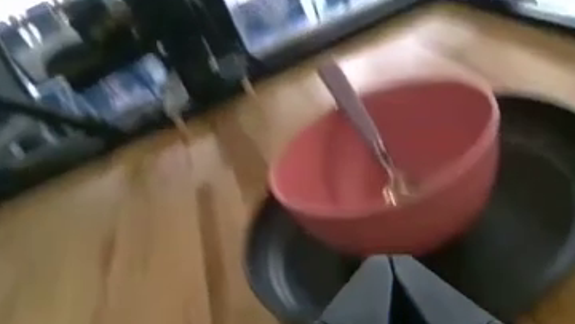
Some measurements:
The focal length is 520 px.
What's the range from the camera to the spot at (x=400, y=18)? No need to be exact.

around 784 mm

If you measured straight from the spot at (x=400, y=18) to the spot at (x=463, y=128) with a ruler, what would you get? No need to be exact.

around 488 mm

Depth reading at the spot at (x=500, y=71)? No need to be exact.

around 516 mm

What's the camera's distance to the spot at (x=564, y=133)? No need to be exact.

around 346 mm

